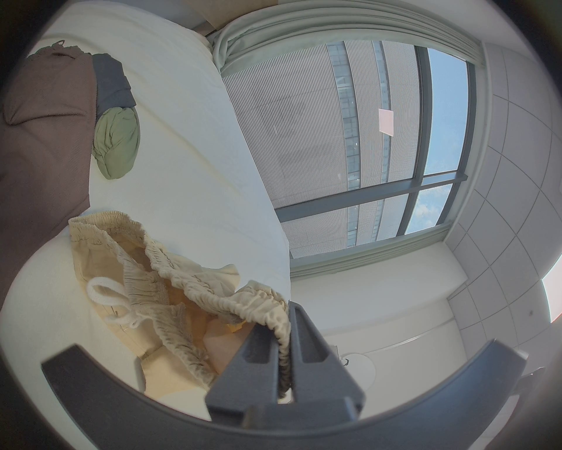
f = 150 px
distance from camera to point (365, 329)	1.82 meters
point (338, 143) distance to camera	1.14 meters
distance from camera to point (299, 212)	1.51 meters
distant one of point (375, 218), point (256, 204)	point (375, 218)
